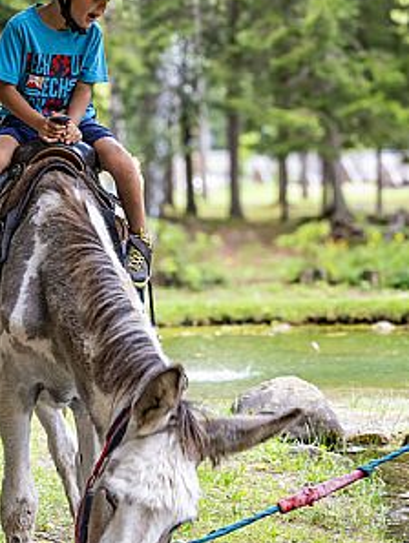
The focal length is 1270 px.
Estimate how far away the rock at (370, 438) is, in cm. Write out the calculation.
Edge pixels: (346, 440), (389, 439)
Physical size ≈ 33.5 cm
Size in pixels = √((389 - 346)² + (440 - 439)²) = 43 px
Depth = focal length · physical size / size in pixels = 1270 · 33.5 / 43 = 989.4 cm
